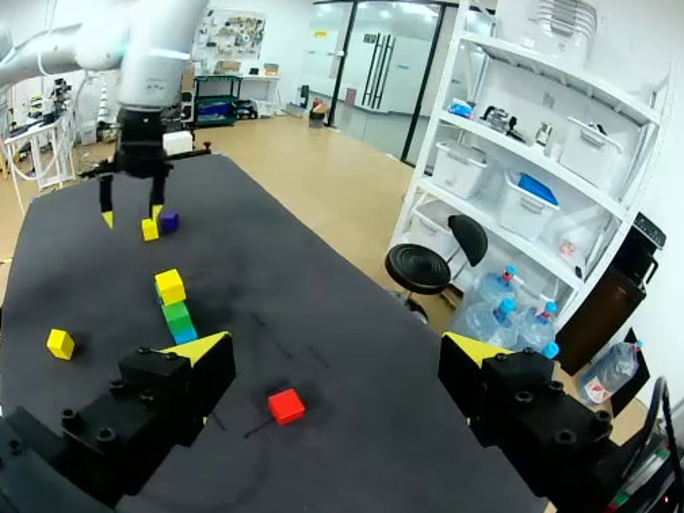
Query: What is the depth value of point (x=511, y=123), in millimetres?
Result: 1185
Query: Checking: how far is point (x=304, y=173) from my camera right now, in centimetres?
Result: 264.9
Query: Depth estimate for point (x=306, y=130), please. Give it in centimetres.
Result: 385.0
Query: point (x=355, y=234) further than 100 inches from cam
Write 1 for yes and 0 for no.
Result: 0
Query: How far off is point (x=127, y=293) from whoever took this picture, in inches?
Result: 14.5
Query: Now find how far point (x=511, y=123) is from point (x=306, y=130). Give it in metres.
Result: 3.219
